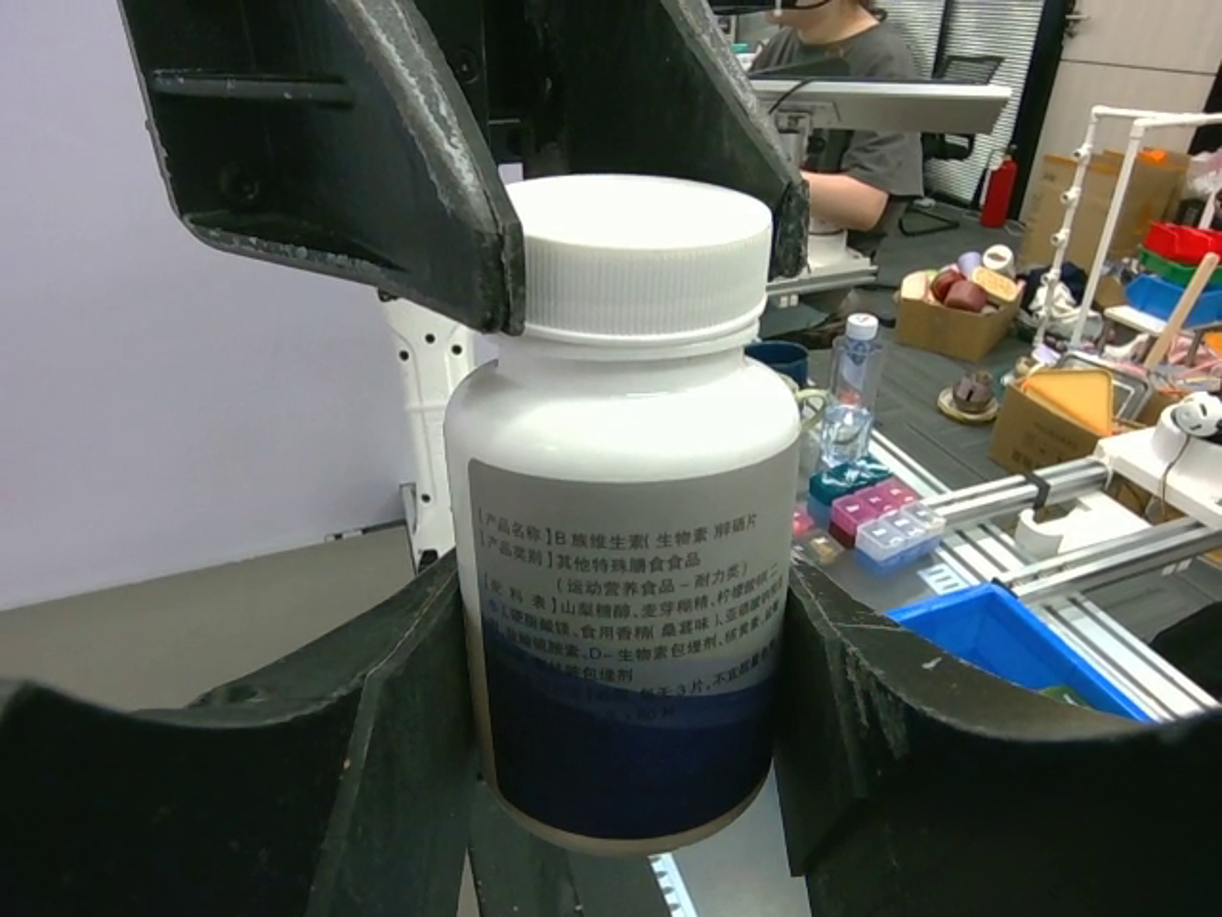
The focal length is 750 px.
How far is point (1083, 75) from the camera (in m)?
3.939
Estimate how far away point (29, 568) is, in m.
0.767
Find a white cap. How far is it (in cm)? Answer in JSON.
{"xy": [638, 258], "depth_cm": 8.0}
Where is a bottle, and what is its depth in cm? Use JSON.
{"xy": [621, 453], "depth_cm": 8.6}
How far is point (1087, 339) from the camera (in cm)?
261.4
